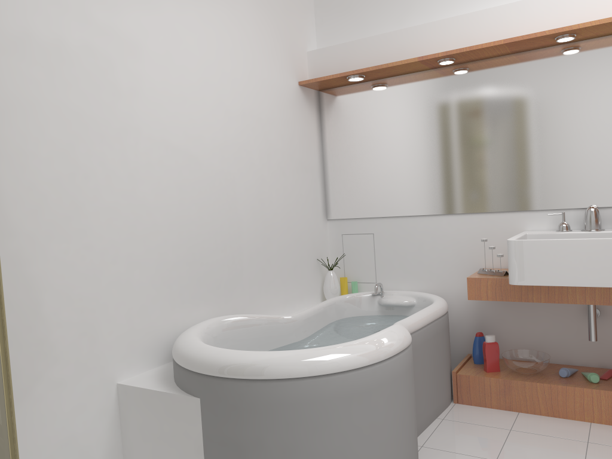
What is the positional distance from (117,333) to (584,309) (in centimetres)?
241

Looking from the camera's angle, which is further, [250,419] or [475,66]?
[475,66]

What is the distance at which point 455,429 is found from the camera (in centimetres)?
263

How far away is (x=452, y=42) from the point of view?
302 centimetres

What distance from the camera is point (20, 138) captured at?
6.03 feet

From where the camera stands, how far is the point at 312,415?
1797 millimetres

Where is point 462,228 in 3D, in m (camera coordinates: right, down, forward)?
(0.95, -0.01, 3.21)

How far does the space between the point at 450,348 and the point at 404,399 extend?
1073 mm

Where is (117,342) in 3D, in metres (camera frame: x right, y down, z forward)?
(-0.77, 0.46, 2.16)

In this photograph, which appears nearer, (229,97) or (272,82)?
(229,97)

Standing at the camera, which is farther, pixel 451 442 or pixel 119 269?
pixel 451 442

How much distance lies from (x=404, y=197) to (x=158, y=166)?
5.36ft

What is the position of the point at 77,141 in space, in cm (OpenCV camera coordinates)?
(-87, -34, 203)

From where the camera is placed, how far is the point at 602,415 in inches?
101

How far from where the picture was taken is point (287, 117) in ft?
10.8

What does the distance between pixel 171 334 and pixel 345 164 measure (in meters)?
1.73

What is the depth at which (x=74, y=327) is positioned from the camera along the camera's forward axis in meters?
1.99

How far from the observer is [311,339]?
9.35 ft

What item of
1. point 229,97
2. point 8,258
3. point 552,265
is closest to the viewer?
point 8,258

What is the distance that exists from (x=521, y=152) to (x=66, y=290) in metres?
2.44

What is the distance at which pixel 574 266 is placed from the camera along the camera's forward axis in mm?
2418

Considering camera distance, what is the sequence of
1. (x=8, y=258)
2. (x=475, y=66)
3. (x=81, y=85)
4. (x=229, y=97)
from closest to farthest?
(x=8, y=258), (x=81, y=85), (x=229, y=97), (x=475, y=66)

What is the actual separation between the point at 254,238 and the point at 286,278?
0.40 meters
